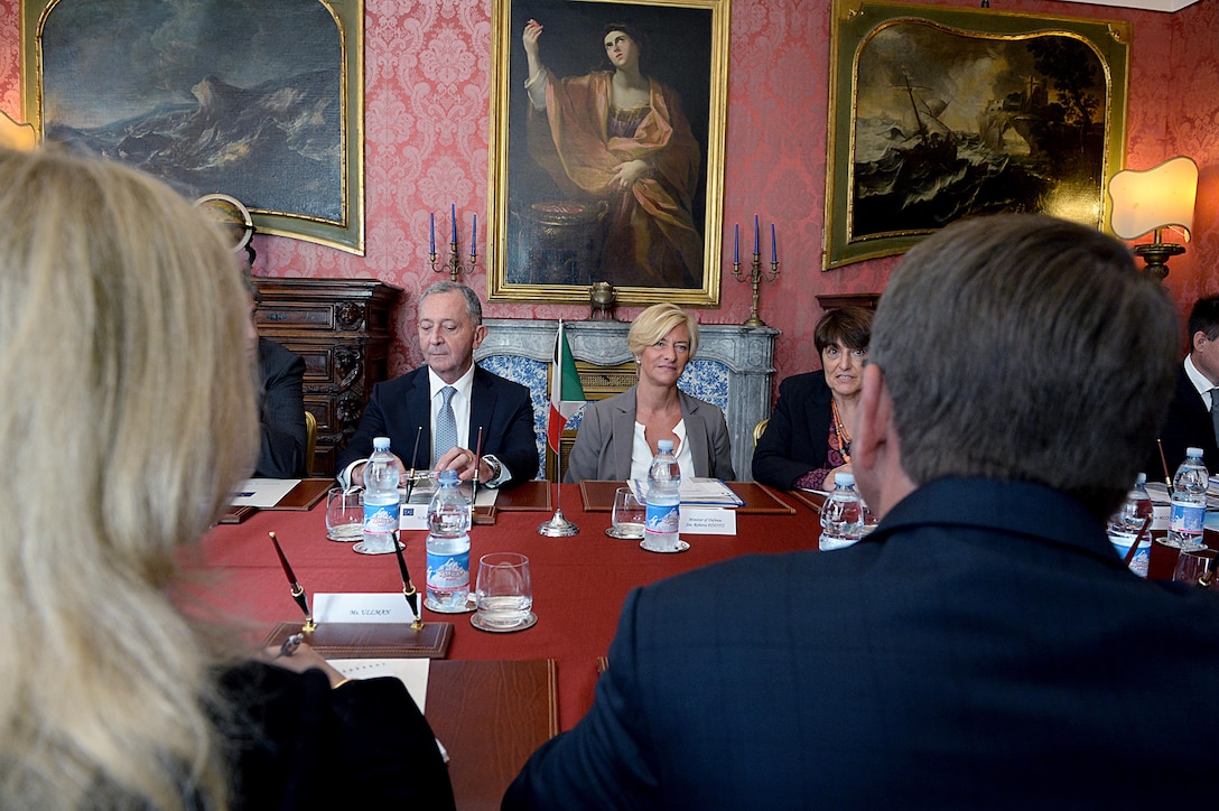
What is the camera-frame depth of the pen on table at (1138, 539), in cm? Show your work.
Opposite edges: (1150, 518), (1125, 564)
True span across the line of sight ≈ 12.8 cm
Apparent span = √((1150 - 1125)² + (564 - 518)²) = 52 px
Focal length ≈ 800 px
Depth = focal length · true span / apparent span = 800 · 12.8 / 52 = 196.9 cm
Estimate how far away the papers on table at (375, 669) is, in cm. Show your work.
Opposite edges: (327, 660), (430, 660)
True span across the line of sight ≈ 16.8 cm
Apparent span = 430 - 327 = 103 px
Depth = focal length · true span / apparent span = 800 · 16.8 / 103 = 130.5 cm
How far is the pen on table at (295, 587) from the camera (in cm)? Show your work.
Opposite edges: (274, 531), (310, 632)
True span across the line of sight ≈ 19.7 cm
Apparent span = √((310 - 274)² + (632 - 531)²) = 107 px
Depth = focal length · true span / apparent span = 800 · 19.7 / 107 = 147.3 cm
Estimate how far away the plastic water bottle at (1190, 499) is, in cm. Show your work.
Opposite edges: (1193, 447), (1184, 551)
True span across the line of sight ≈ 29.6 cm
Apparent span = √((1193 - 1184)² + (551 - 447)²) = 104 px
Depth = focal length · true span / apparent span = 800 · 29.6 / 104 = 227.7 cm
